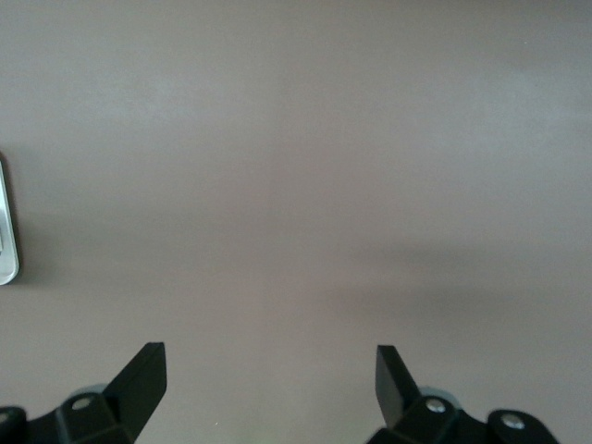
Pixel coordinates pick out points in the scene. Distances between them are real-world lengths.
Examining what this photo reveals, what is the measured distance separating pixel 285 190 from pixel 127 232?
0.26 m

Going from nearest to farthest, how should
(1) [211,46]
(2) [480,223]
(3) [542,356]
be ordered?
(1) [211,46]
(2) [480,223]
(3) [542,356]

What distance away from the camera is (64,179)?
53.9 cm

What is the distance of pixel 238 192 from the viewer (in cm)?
54.6

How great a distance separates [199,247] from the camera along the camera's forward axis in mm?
560

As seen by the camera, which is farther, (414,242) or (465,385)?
(465,385)

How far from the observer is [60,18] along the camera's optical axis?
499 millimetres

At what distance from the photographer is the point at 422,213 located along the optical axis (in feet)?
1.82

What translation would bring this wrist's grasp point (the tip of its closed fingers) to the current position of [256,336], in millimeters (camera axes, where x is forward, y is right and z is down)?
(425, -58, 126)

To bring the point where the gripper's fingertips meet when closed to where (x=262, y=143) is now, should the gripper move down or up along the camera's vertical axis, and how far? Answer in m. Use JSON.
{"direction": "up", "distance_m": 0.178}

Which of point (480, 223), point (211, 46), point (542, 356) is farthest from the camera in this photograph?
point (542, 356)

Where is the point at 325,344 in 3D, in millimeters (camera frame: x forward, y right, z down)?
(593, 44, 201)

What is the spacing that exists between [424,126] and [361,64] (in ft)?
0.43

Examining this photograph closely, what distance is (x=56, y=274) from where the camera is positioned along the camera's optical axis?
22.27 inches

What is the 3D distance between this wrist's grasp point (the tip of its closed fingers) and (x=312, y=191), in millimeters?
399

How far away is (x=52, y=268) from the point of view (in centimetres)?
56.4

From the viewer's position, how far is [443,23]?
50.6 cm

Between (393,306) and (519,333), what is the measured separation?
22.0 centimetres

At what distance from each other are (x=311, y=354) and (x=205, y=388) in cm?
19.0

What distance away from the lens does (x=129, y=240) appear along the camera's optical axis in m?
0.56

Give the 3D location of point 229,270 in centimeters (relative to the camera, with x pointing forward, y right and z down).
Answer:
(56.8, -10.8, 7.5)

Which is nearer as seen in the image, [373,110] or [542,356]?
[373,110]

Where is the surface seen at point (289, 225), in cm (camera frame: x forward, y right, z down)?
(55.6, -1.4, 0.3)

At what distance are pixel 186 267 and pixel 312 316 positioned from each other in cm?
21.7

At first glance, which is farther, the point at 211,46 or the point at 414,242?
the point at 414,242

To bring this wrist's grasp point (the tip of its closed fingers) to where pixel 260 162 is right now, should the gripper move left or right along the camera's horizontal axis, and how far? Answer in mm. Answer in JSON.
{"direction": "left", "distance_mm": 46}

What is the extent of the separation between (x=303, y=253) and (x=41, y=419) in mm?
468
